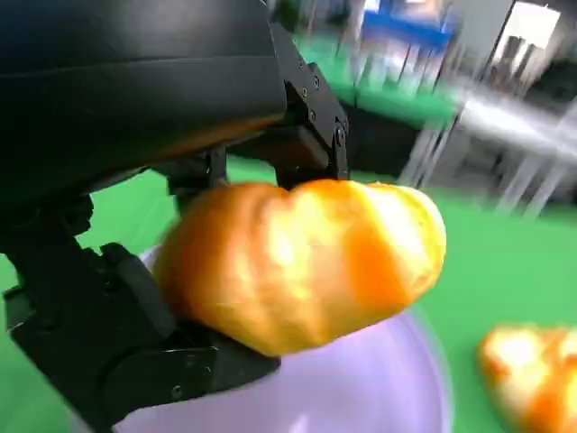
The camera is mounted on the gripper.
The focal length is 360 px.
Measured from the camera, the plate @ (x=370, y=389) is 19.9 centimeters away.
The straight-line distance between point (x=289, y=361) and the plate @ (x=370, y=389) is 4.8 centimeters.
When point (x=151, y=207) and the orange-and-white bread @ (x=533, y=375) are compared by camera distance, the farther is point (x=151, y=207).
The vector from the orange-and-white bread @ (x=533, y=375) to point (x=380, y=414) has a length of 9.9 centimeters.
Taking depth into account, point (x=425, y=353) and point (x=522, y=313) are 14.3 centimeters apart.
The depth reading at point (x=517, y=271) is 36.7 centimeters.
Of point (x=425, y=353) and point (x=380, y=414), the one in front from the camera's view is point (x=380, y=414).
